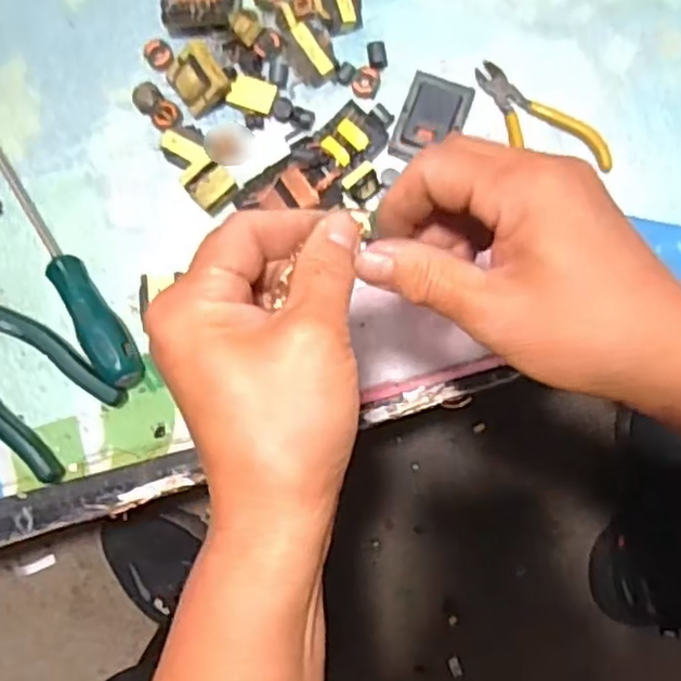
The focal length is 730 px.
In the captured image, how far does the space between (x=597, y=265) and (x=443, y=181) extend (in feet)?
0.204

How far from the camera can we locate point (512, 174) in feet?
0.820

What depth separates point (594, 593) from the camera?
0.734m

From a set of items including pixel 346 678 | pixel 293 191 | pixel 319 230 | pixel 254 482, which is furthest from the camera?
pixel 346 678

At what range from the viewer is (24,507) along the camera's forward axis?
506mm

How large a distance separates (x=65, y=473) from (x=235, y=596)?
305 millimetres

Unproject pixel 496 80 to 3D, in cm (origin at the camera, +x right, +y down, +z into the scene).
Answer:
(10.2, -17.0, 48.1)

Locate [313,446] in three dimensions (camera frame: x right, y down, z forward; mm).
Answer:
(-9, 34, 237)

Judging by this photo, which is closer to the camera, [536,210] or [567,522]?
[536,210]

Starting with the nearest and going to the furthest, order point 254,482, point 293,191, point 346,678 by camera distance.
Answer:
point 254,482, point 293,191, point 346,678

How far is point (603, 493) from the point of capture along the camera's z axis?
733mm

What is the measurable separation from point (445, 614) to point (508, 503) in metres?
0.130

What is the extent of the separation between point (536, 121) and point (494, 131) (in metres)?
0.027

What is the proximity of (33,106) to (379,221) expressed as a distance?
1.131 feet

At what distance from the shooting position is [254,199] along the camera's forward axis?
1.562 feet

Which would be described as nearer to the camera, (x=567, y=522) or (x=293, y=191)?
(x=293, y=191)

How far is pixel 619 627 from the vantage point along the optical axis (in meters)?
0.721

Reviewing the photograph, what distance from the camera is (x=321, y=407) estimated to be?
0.779 ft

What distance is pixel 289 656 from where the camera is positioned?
0.246m

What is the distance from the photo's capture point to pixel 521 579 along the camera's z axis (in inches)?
29.50

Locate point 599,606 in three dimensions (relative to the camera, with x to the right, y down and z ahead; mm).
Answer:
(257, 265, 731)

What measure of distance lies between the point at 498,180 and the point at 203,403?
125 mm
